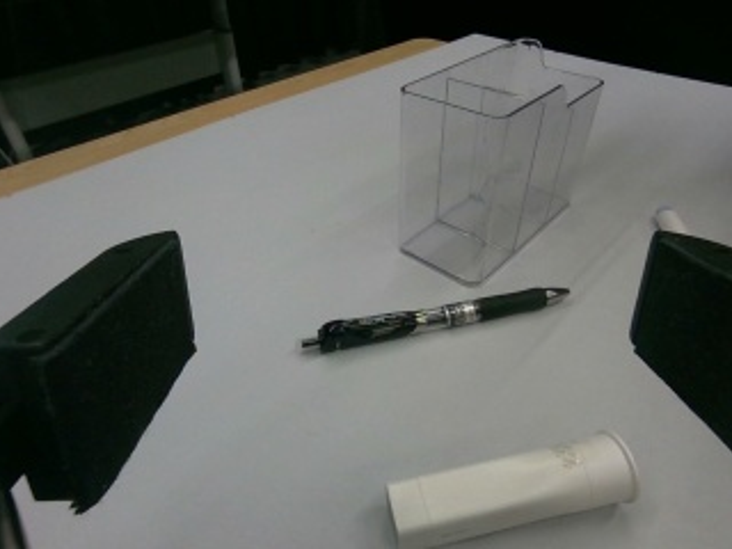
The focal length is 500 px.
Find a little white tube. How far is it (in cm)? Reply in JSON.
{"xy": [458, 504], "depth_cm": 17.1}
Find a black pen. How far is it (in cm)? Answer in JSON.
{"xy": [344, 335], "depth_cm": 24.7}
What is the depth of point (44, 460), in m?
0.062
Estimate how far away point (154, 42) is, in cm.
172.7
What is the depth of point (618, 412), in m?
0.222
